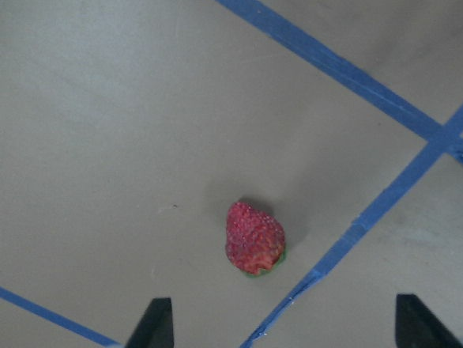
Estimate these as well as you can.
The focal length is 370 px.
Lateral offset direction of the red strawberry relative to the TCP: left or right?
left
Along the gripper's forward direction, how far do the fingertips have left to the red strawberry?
about 0.025 m
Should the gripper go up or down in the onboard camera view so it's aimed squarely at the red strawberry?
up
